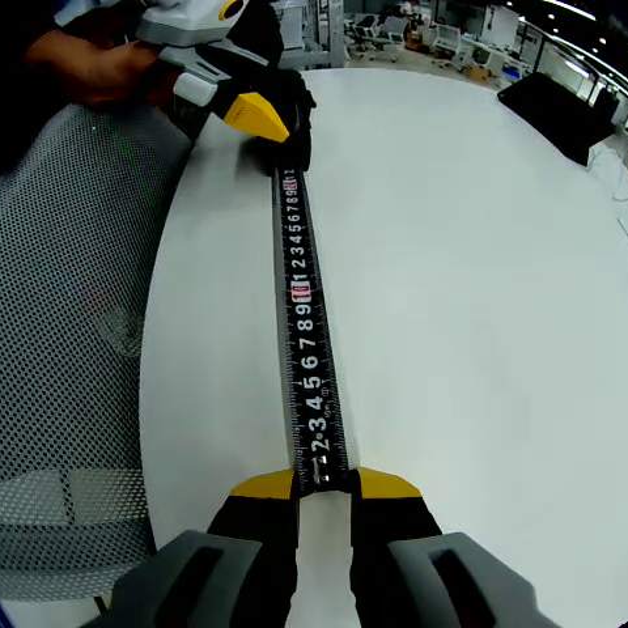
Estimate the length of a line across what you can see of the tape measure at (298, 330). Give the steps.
True size ≈ 2.3 cm
Edges: (282, 333), (327, 327)
Size in the image = sqrt((327 - 282)^2 + (333 - 327)^2) = 45 px
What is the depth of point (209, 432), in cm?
13.5
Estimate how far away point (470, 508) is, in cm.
11.5
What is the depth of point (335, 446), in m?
0.11
